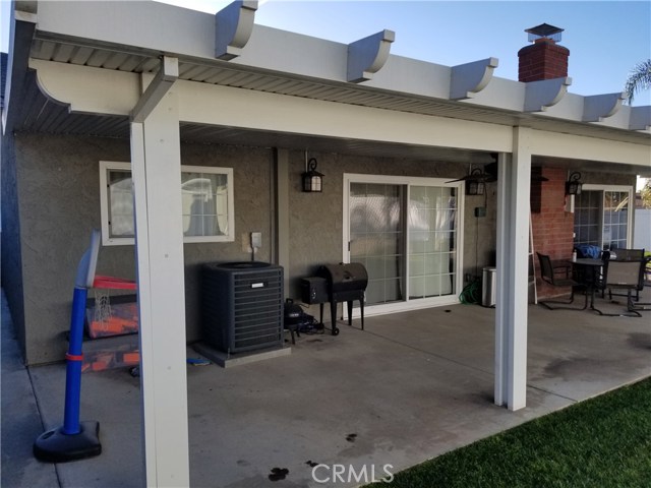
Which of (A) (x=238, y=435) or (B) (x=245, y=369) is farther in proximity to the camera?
(B) (x=245, y=369)

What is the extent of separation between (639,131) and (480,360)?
8.75 ft

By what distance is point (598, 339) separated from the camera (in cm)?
627

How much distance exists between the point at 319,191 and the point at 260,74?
4259 millimetres

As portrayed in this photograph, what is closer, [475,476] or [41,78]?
[41,78]

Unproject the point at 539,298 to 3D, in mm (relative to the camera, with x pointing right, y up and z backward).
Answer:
(3806, -967, -8922)

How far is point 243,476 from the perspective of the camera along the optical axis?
3.06 m

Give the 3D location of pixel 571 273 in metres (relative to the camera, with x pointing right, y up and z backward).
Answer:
(4.56, -0.56, -9.31)

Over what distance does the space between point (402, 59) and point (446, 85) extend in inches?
14.2

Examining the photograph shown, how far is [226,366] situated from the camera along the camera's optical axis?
509 centimetres

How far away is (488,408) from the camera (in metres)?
4.12

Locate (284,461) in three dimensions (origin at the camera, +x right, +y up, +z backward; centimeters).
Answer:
(-27, -141, -326)

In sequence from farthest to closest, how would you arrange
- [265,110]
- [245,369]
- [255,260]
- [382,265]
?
[382,265] > [255,260] > [245,369] > [265,110]

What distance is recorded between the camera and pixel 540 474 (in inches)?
121

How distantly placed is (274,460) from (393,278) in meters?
4.90

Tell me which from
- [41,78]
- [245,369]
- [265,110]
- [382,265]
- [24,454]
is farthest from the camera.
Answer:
[382,265]

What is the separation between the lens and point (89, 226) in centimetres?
521

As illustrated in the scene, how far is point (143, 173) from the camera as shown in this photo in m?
2.38

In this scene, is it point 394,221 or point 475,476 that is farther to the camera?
point 394,221

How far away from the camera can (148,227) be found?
2.41 metres

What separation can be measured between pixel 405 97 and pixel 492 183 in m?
6.36

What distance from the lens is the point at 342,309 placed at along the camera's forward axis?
23.6ft

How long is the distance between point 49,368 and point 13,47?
12.9ft
